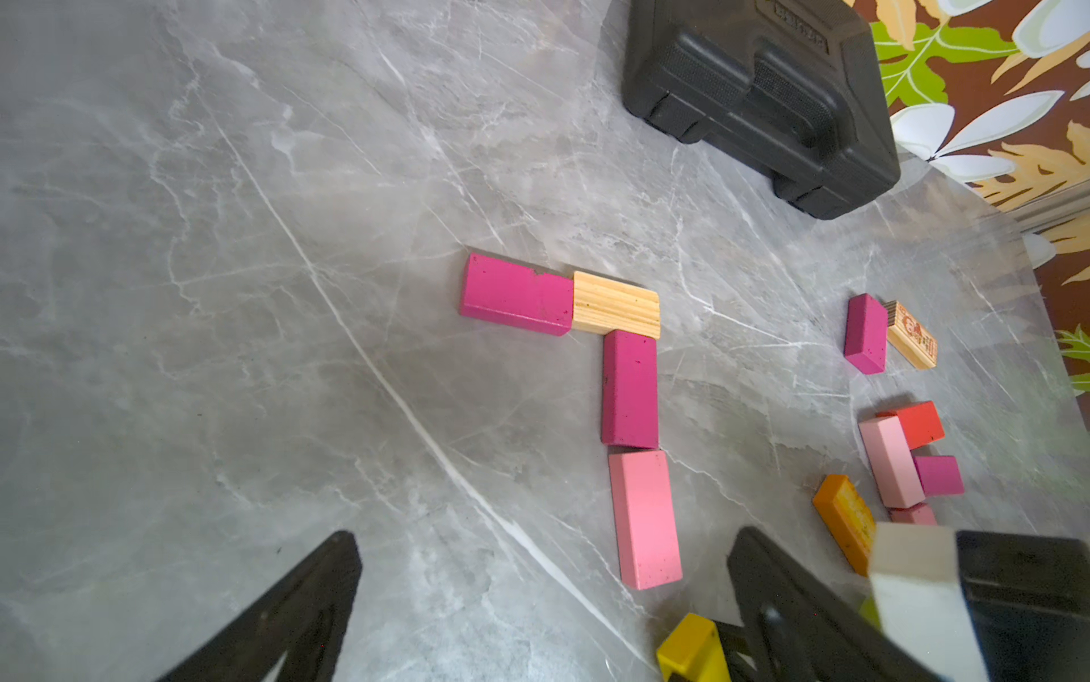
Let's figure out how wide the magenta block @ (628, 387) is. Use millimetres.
About 33 mm.
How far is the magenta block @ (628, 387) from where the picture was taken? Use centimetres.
About 21.4 cm.
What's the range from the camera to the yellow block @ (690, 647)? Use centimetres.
About 18.2 cm.
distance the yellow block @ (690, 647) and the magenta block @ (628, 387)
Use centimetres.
About 11.9 cm.
